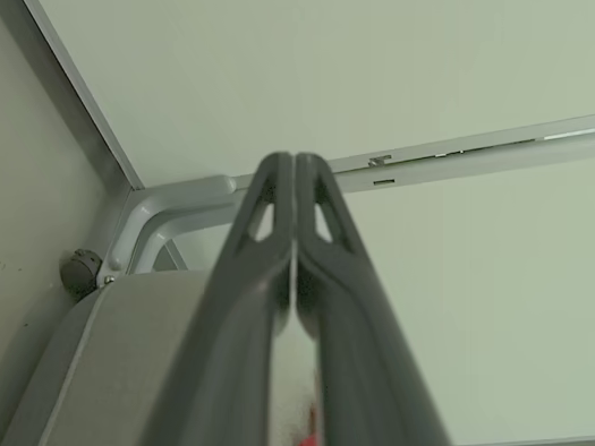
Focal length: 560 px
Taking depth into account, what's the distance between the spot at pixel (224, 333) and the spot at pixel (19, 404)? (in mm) ~707 millimetres
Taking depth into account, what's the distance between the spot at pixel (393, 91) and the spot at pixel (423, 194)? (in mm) ~210 millimetres
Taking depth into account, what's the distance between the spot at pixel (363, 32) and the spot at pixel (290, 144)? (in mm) ~216 millimetres
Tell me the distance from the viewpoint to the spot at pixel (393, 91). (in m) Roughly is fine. ~0.80 metres
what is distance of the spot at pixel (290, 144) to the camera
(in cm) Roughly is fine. ~86 centimetres
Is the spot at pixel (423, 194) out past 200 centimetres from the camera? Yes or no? No
